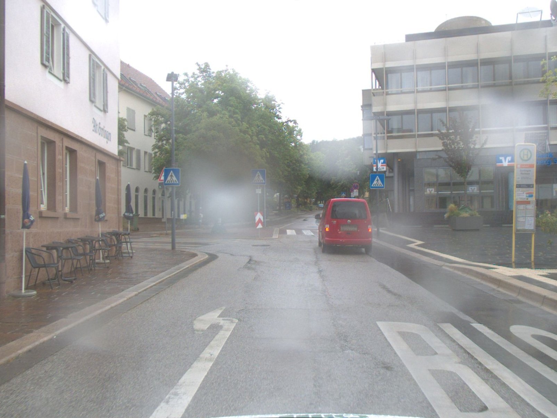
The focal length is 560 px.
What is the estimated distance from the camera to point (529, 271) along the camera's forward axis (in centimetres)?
1183

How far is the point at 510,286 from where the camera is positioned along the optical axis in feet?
35.2

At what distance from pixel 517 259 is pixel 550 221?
5.22 feet

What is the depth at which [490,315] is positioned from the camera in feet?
27.2

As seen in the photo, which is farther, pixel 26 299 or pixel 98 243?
pixel 98 243

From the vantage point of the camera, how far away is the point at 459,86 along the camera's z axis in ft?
166

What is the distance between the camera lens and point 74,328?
23.1 ft

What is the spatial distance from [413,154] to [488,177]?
991 centimetres

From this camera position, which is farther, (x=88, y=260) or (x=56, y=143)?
(x=88, y=260)

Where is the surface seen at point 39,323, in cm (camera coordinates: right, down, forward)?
(-307, 140, 733)

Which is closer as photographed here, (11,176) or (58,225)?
(11,176)

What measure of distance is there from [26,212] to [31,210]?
10 cm

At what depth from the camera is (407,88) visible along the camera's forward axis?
46.1m

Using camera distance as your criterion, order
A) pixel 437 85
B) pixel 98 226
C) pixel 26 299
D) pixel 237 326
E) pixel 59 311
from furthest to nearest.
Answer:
pixel 437 85
pixel 98 226
pixel 26 299
pixel 59 311
pixel 237 326

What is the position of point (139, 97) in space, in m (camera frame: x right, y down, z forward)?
(-11.86, -9.06, 48.27)

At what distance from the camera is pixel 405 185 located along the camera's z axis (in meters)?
56.1

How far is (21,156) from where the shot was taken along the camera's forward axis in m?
10.7

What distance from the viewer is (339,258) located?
17088mm

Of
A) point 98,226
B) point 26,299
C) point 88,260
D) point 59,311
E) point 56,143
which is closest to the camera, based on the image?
point 59,311

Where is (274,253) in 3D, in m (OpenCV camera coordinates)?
(-0.14, 1.42, 18.82)

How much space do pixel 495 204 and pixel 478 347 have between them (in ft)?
119

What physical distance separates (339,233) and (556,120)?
3330cm

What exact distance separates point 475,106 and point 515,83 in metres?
3.55
